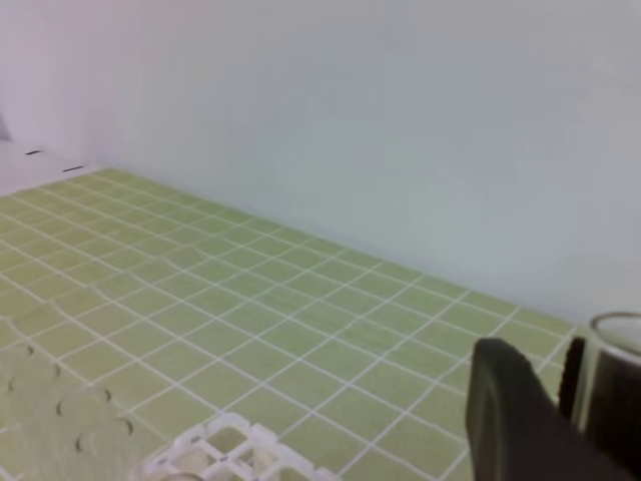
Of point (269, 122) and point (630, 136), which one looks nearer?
point (630, 136)

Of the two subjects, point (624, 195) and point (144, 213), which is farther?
point (144, 213)

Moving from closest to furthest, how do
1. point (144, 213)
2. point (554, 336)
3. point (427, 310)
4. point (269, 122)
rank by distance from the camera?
point (554, 336) → point (427, 310) → point (269, 122) → point (144, 213)

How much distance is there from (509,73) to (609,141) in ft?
0.31

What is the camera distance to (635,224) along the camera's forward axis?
0.47m

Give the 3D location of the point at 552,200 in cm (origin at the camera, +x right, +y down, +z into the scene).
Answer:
(19.8, -4.6, 50.2)

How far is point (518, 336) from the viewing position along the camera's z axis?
0.50 meters

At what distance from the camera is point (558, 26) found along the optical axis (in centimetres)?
45.3

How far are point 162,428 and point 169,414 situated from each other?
13mm

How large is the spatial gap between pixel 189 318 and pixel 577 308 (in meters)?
0.33

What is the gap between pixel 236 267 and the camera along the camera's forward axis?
0.62 meters

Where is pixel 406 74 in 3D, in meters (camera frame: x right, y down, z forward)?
(0.087, -0.165, 0.552)

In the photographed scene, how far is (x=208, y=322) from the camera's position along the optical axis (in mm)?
518

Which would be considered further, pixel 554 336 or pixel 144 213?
pixel 144 213

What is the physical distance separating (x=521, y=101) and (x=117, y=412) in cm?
38.4

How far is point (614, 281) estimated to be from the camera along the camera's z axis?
1.609ft

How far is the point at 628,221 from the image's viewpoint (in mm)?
468

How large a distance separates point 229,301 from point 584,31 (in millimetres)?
355

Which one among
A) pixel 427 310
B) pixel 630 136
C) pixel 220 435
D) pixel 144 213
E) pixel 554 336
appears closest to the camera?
pixel 220 435

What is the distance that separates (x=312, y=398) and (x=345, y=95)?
31.7 cm

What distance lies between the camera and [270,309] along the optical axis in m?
0.54

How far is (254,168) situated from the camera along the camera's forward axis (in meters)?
0.73

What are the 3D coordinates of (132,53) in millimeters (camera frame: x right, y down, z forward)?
(-235, -271, 816)
